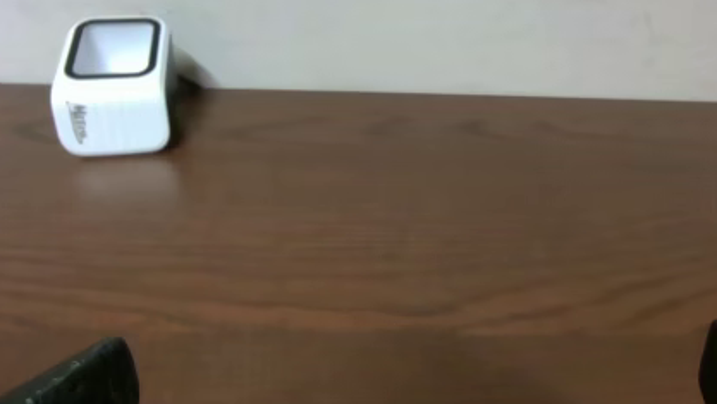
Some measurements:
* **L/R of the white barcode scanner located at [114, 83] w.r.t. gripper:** left
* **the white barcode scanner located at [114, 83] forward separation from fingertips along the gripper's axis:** 36.8 centimetres
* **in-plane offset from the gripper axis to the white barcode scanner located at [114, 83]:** left by 24.3 centimetres; down by 4.7 centimetres
